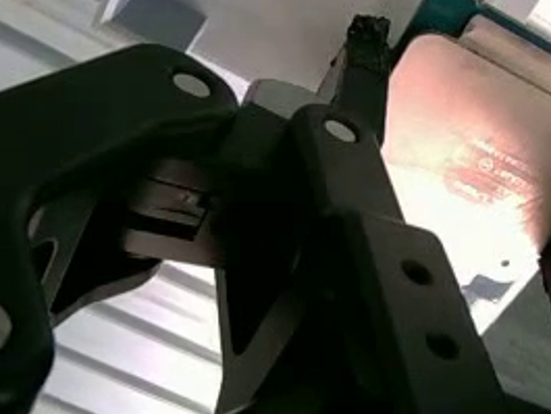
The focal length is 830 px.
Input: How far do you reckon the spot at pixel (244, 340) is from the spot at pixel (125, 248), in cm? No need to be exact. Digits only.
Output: 2
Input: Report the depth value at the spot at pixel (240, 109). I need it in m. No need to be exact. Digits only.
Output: 0.11
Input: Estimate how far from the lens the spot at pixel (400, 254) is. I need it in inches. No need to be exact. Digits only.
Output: 3
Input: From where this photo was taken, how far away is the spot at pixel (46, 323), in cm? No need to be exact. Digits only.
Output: 7
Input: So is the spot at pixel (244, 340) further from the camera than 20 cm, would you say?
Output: no
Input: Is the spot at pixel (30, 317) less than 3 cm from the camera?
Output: no
